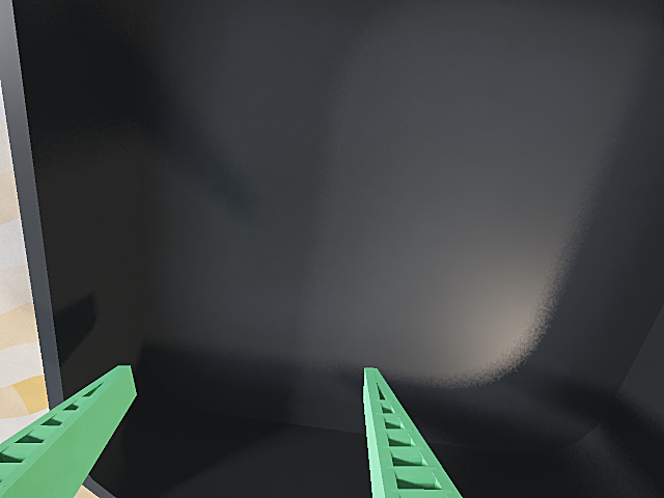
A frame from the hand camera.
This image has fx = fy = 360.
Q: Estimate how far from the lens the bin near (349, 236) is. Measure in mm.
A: 151
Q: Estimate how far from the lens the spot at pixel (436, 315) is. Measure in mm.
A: 163
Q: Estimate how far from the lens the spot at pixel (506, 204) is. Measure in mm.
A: 145
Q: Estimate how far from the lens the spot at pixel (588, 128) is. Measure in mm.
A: 135
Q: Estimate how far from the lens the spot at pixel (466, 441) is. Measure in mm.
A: 188
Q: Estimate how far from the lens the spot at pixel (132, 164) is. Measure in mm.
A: 139
